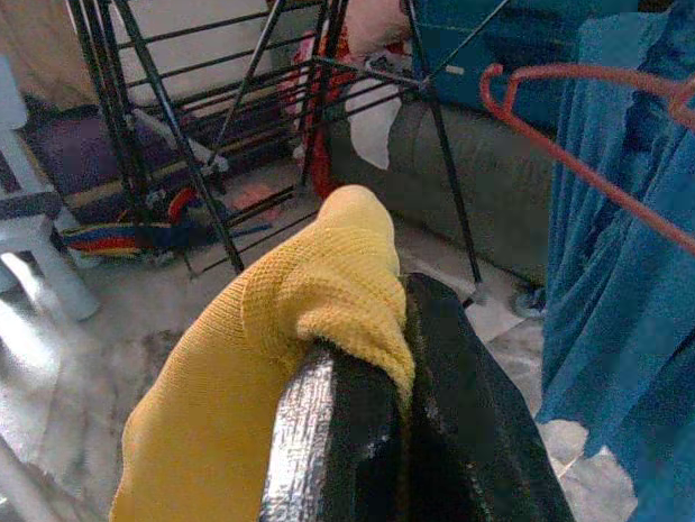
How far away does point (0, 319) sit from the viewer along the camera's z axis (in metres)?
1.199

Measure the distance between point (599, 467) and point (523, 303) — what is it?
1.276 feet

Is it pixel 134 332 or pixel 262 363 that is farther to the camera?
pixel 134 332

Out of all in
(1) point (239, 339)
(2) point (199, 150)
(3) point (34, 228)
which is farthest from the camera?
(3) point (34, 228)

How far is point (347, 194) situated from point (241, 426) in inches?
2.27

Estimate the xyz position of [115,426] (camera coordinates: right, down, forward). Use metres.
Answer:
(-0.477, 0.340, 0.944)

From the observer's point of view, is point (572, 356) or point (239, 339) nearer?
point (239, 339)

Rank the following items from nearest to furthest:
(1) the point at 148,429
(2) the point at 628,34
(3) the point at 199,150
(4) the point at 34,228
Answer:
(1) the point at 148,429, (2) the point at 628,34, (3) the point at 199,150, (4) the point at 34,228

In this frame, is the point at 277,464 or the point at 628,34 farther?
the point at 628,34

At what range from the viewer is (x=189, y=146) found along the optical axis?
2.349ft

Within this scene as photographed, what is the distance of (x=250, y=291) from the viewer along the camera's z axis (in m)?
0.076

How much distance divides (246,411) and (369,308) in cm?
4.2

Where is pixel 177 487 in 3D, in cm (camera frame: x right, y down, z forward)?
(-4.2, 5.6, 11.3)

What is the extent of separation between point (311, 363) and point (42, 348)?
51.06 inches

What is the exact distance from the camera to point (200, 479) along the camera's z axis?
108 mm

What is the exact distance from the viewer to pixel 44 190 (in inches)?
47.21

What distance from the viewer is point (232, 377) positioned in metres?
0.088

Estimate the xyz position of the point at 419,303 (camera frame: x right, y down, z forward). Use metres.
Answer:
(0.012, 0.007, 0.074)

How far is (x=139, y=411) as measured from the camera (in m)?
0.119

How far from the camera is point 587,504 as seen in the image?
0.802 m

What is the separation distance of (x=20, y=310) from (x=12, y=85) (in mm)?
566

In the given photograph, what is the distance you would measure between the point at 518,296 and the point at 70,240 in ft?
3.816

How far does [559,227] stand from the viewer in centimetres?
63.8
